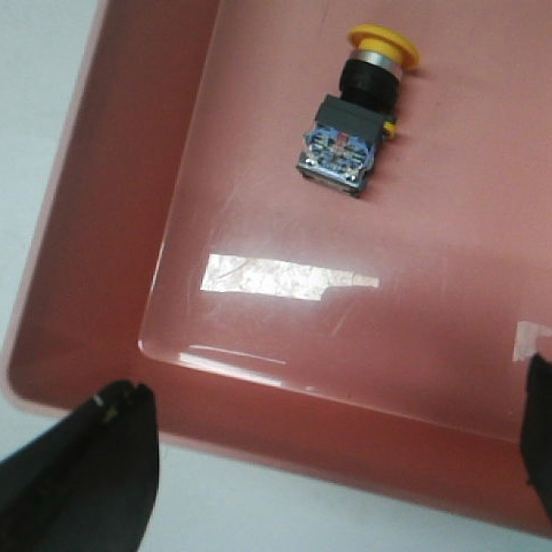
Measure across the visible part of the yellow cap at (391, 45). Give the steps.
Physical size ≈ 3.7 cm
Edge pixels: (351, 29), (418, 57)
Size in pixels = √((418 - 351)² + (57 - 29)²) = 73 px
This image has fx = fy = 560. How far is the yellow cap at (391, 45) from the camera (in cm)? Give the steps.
Distance from the camera = focal length × physical size / size in pixels = 560 × 3.7 / 73 = 28.4 cm
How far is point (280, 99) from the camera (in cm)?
31.4
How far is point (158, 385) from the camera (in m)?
0.254
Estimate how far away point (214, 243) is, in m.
0.305
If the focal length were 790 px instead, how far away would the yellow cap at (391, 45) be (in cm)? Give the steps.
Distance from the camera = focal length × physical size / size in pixels = 790 × 3.7 / 73 = 40.0 cm
